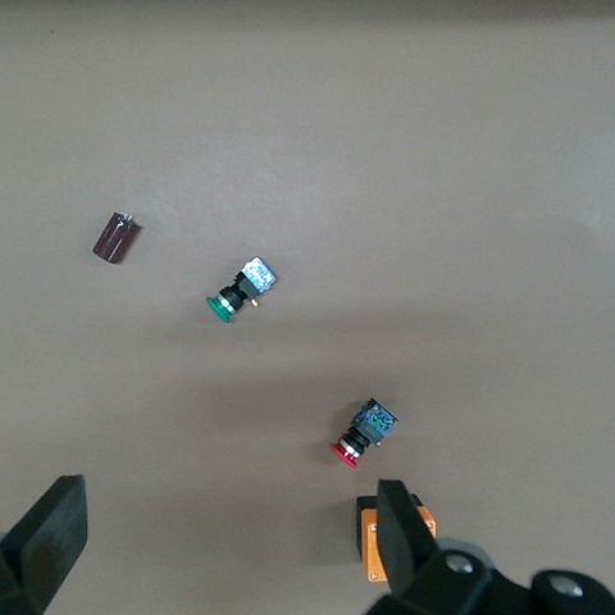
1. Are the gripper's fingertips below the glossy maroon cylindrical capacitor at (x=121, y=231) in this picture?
yep
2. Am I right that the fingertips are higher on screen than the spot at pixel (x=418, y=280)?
nope
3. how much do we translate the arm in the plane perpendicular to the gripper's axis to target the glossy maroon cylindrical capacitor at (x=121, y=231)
left 14.7cm, then up 10.1cm
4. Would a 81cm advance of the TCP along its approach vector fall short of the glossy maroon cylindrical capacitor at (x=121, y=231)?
nope
